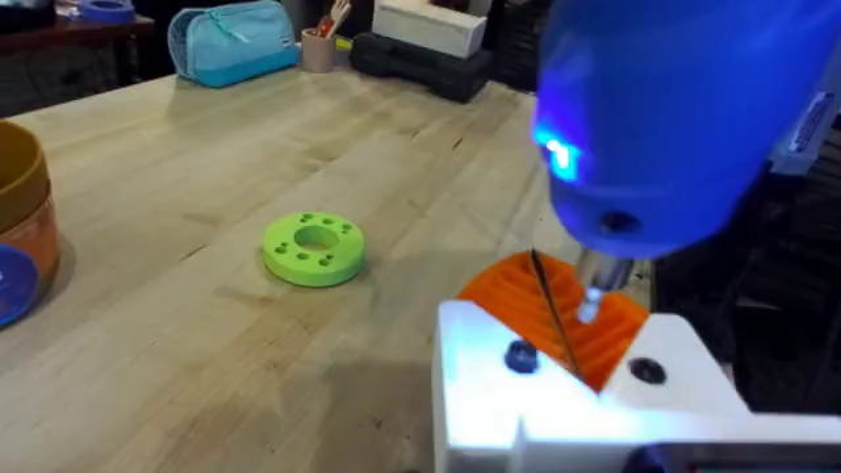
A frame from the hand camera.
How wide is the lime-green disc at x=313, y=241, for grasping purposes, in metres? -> 0.084 m.
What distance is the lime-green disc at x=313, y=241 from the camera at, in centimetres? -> 43.5 cm.
